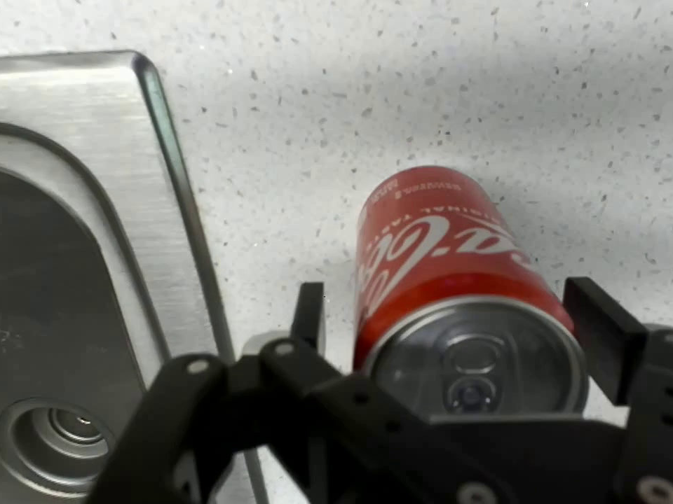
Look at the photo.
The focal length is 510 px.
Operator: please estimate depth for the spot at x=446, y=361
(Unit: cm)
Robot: The depth is 12.7cm.
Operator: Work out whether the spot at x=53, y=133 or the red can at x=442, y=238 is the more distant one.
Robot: It would be the spot at x=53, y=133.
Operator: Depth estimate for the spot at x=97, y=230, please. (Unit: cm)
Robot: About 23.0cm from the camera.
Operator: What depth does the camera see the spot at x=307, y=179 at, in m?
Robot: Depth: 0.222m.
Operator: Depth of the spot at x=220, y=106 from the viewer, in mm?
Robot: Close to 208mm.
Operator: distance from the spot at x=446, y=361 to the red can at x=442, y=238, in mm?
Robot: Around 36mm, point to point.
